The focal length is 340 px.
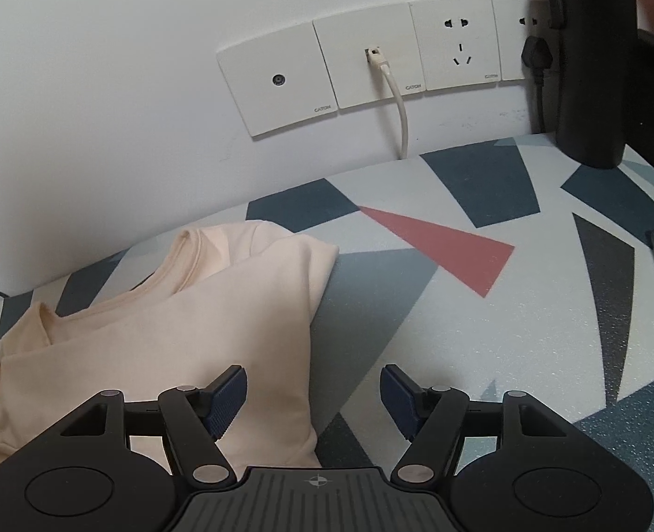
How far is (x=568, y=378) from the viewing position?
164 millimetres

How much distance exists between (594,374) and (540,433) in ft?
0.469

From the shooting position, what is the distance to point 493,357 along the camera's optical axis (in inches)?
7.41

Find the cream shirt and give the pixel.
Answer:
(167,337)

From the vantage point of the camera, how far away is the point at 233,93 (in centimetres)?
28.7

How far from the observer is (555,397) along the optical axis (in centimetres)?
16.0

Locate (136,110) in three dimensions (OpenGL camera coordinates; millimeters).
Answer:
(-182, 155, -280)

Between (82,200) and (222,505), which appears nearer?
(222,505)

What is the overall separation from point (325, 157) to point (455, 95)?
5.92 inches

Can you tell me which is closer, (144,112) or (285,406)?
(285,406)

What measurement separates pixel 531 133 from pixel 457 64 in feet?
0.430

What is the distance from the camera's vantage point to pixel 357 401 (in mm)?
193

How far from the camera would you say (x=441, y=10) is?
0.243m

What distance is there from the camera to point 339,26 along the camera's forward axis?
254 millimetres

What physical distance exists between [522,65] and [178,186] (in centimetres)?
38.9

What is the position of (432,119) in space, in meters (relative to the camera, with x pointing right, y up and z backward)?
(0.108, 0.151, -0.326)

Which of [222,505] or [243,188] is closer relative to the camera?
[222,505]

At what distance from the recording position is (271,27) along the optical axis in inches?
9.75
